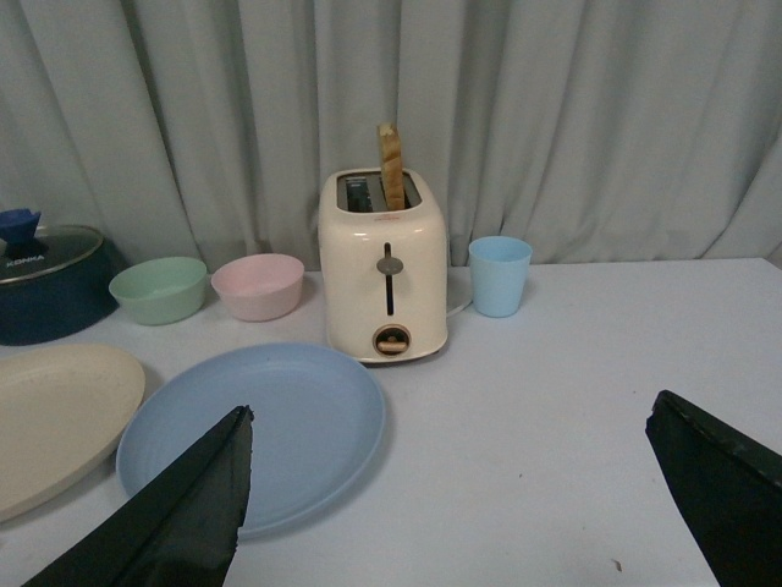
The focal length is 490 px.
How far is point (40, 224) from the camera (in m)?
0.665
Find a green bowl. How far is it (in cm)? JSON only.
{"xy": [148, 286], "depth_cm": 66.7}
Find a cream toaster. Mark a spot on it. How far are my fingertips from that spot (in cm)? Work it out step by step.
Where the fingertips would meet: pixel (429, 408), depth: about 10.0 cm
Cream toaster: pixel (384, 257), depth: about 46.2 cm
Ahead = object depth - fingertip depth = 46.2 - 10.0 = 36.2 cm
Right of the fingertips: about -1.5 cm
Down from the fingertips: about -6.2 cm
Straight-line distance = sqrt(ahead^2 + right^2 + down^2) = sqrt(36.2^2 + (-1.5)^2 + (-6.2)^2) = 36.8 cm
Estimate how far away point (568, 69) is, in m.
0.565
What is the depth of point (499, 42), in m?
0.561
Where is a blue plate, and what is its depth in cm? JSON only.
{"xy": [315, 400], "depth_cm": 48.6}
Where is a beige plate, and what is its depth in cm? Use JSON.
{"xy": [69, 396], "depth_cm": 49.4}
